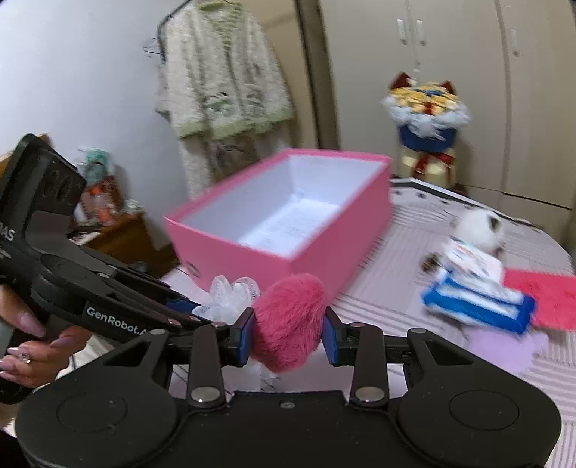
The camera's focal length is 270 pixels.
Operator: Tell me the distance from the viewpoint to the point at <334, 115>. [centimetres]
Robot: 128.7 cm.
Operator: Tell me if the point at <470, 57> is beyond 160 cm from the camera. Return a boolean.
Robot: false
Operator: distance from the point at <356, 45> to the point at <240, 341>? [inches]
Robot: I'd say 45.1 in.
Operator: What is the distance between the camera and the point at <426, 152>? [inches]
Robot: Estimated at 30.8 in.
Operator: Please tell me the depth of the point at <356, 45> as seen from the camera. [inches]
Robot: That's 34.8 in.
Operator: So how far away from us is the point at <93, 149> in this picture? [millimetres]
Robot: 1146 mm from the camera.
